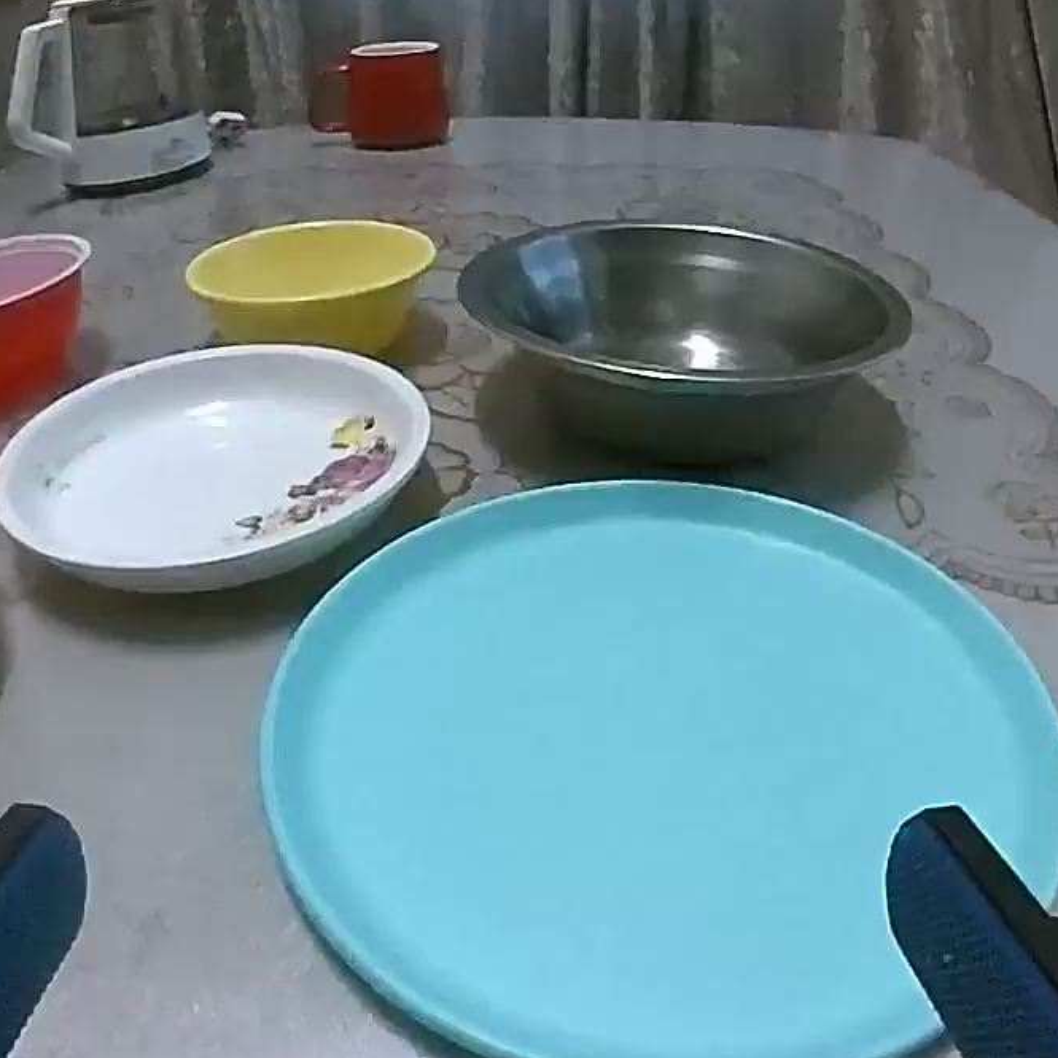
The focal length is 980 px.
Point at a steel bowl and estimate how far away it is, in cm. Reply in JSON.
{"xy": [681, 333], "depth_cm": 42.8}
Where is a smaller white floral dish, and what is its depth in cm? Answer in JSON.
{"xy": [212, 460], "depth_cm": 35.4}
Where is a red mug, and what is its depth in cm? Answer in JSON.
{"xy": [385, 96], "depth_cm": 77.3}
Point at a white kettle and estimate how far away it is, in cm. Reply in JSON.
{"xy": [116, 96], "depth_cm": 70.8}
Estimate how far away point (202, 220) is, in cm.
64.6
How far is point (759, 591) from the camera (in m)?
0.287
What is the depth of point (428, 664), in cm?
26.3
